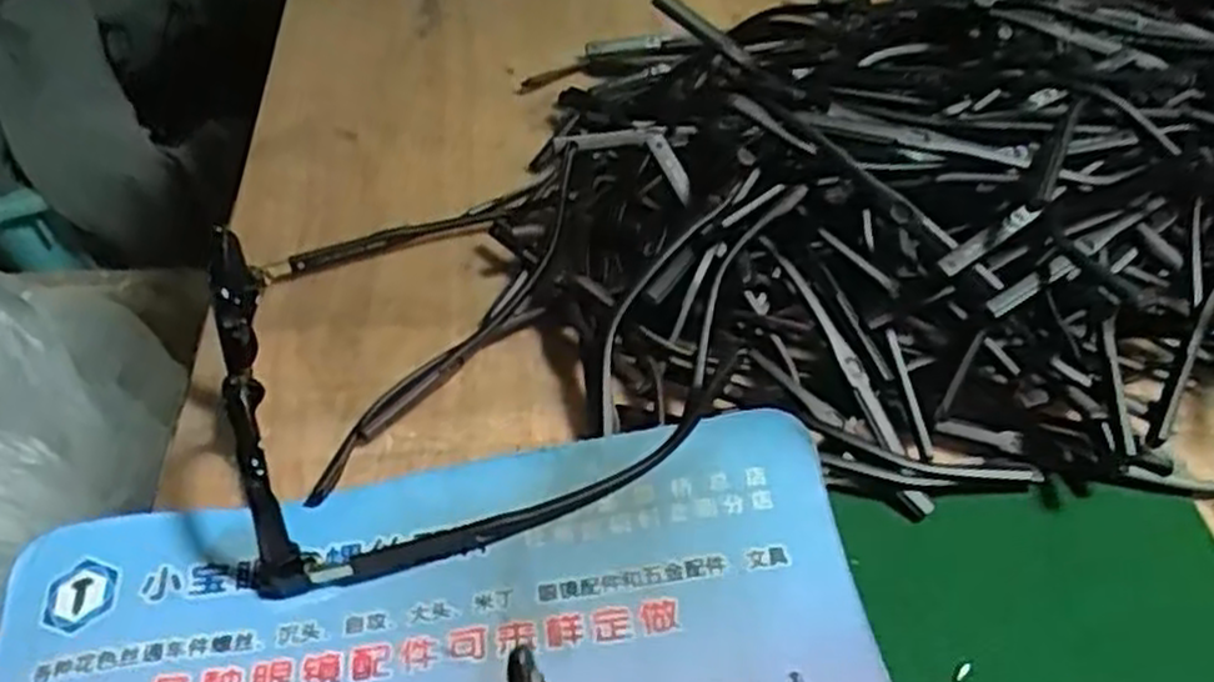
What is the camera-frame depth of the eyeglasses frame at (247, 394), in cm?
32.1
